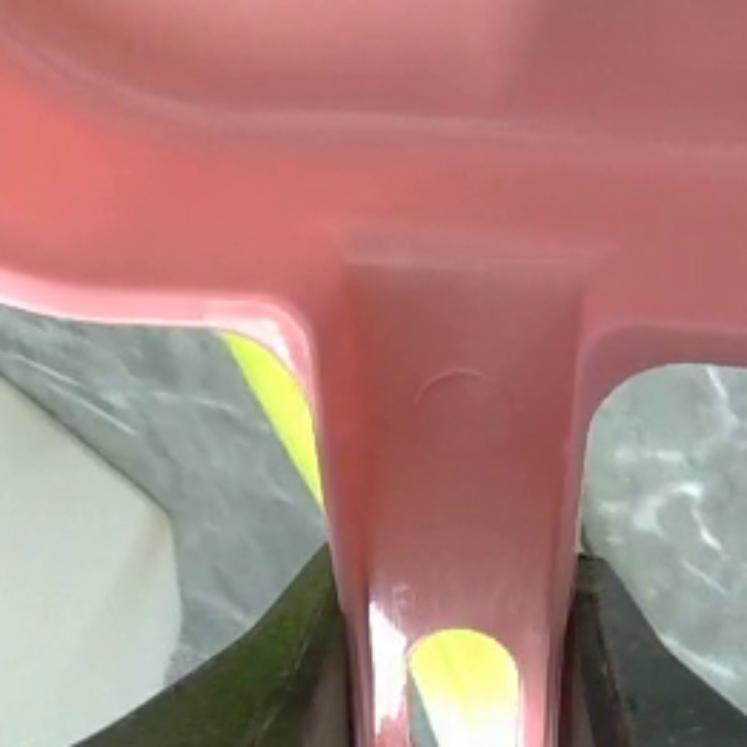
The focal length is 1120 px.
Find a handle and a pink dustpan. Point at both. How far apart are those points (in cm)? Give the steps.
Handle: pixel (445, 362), depth ≈ 11.0 cm
Pink dustpan: pixel (482, 75), depth ≈ 12.2 cm
Offset across the image ≈ 3.2 cm
Depth offset = 12.2 - 11.0 = 1.2 cm
Straight-line distance = sqrt(offset across the image^2 + depth offset^2) = sqrt(3.2^2 + 1.2^2) = 3.4 cm
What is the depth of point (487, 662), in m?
0.126
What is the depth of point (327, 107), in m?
0.123
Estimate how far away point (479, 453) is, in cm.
11.4
